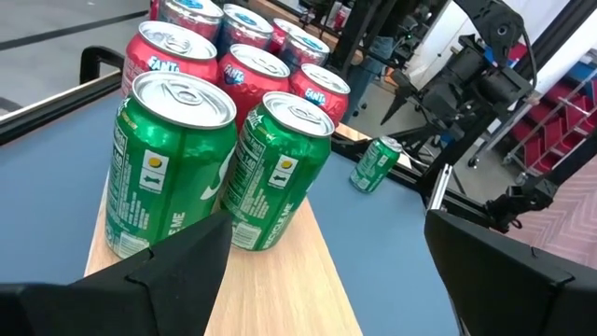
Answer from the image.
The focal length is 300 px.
Before grasping the green can near (174,129), should you move the gripper right?
Answer: No.
from the fingertips, is the red can near (318,85) under 10 inches away
Answer: Yes.
The green can near (174,129): still ahead of the fingertips after they advance 1 inch in the direction they face?
Answer: Yes.
